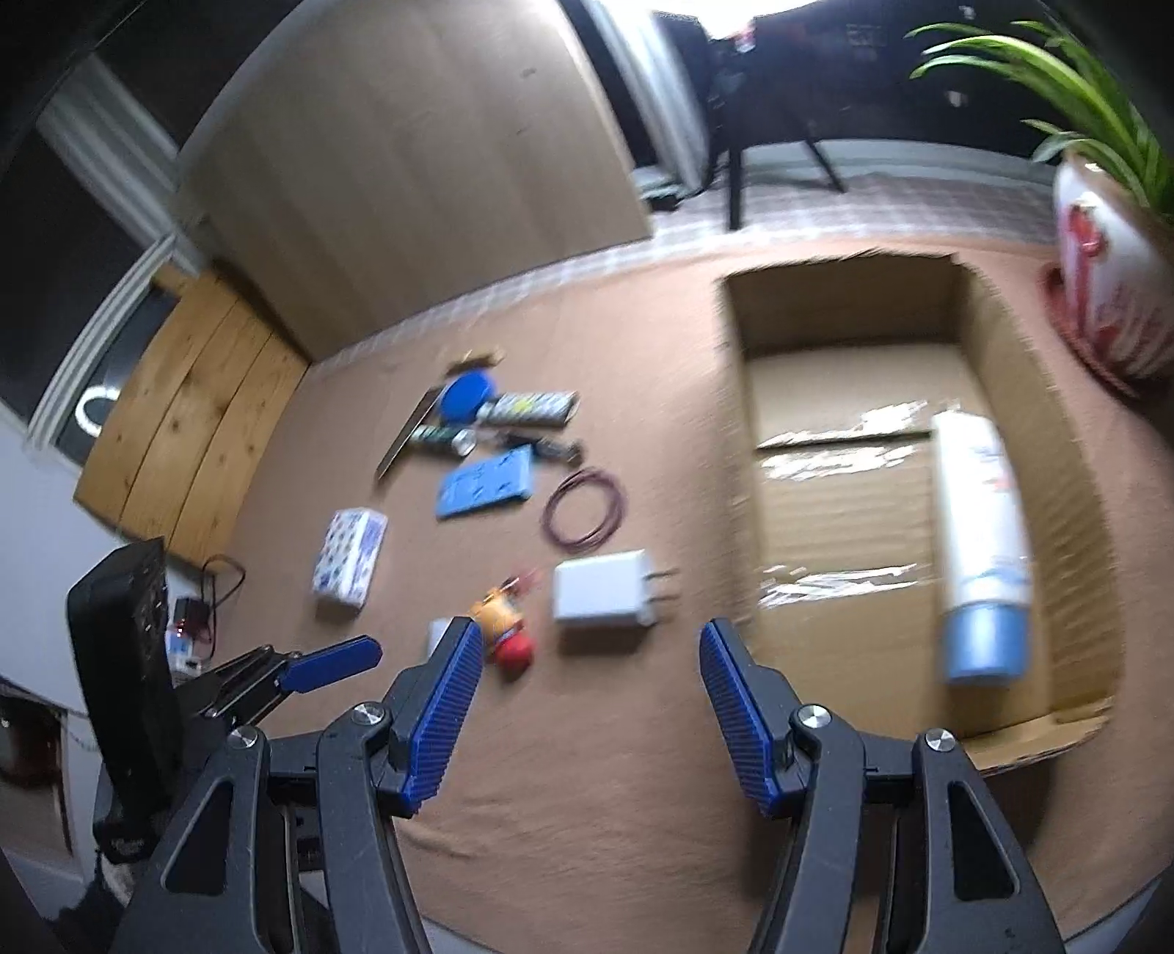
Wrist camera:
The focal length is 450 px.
Query: If someone behind the camera can't find the white charger, should I say check to the right or left of the tissue pack?
Result: Right.
Query: To help someone find the white charger, should I tell them to look right of the tissue pack in the image?
Result: Yes.
